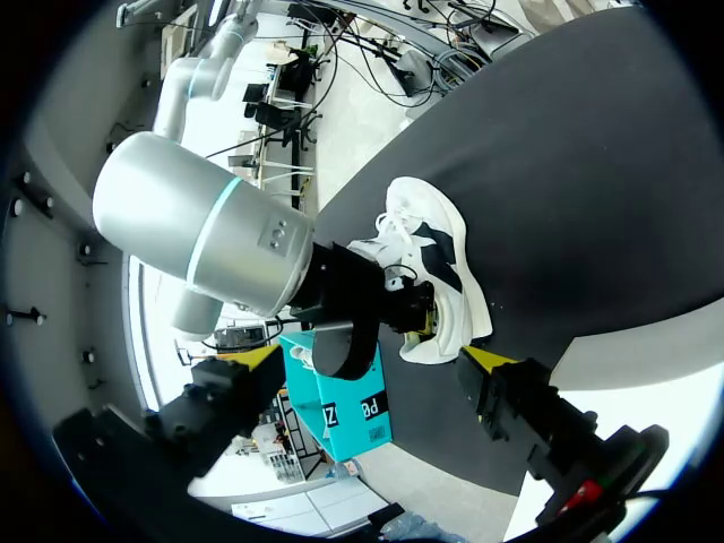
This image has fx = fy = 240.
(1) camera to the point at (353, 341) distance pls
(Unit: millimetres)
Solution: 189 mm.
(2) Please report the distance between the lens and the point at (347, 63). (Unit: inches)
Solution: 85.5 in.
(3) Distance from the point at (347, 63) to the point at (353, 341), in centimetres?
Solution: 326.5 cm.
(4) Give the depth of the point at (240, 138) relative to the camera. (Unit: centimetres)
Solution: 318.6 cm.
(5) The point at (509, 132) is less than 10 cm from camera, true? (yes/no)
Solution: No.
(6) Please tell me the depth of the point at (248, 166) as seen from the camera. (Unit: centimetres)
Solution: 294.5 cm.
